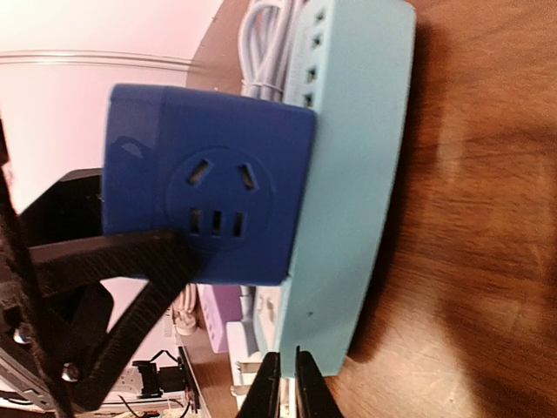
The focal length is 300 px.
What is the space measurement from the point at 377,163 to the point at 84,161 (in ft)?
2.530

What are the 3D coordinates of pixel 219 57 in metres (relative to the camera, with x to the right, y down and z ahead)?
(-0.086, -0.205, 0.363)

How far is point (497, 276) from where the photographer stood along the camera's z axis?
0.225 feet

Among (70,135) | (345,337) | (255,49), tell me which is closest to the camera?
(345,337)

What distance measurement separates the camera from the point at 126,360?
7.9 cm

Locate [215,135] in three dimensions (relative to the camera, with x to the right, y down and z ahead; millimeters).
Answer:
(-17, -18, 73)

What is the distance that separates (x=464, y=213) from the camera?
3.16 inches

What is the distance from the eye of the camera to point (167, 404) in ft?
2.329

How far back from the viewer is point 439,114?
8.8 cm

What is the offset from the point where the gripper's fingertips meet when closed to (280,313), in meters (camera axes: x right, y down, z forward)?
(-0.002, -0.016, 0.011)

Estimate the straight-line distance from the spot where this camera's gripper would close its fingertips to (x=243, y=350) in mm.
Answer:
95

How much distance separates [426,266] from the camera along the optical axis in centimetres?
9.2

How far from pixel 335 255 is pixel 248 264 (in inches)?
1.15

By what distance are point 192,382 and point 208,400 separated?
0.126 m

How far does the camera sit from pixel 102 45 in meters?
0.575

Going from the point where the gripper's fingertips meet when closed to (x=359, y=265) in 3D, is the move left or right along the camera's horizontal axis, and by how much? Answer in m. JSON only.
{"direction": "right", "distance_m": 0.025}

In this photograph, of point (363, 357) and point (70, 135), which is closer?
point (363, 357)

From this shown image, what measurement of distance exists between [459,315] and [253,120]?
3.40 inches

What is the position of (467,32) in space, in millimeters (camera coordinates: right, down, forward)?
(62, -58, 73)

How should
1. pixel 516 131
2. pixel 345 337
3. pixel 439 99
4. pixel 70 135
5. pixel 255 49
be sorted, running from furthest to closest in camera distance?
1. pixel 70 135
2. pixel 255 49
3. pixel 345 337
4. pixel 439 99
5. pixel 516 131

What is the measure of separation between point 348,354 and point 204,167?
0.108 m

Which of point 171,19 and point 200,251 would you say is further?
point 171,19

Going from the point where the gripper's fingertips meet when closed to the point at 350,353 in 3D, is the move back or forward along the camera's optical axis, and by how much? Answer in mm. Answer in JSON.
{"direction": "forward", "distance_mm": 33}

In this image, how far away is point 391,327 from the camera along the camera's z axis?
4.13 inches

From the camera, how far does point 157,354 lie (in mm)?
736

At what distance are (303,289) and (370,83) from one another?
71 millimetres

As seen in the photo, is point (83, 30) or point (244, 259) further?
point (83, 30)
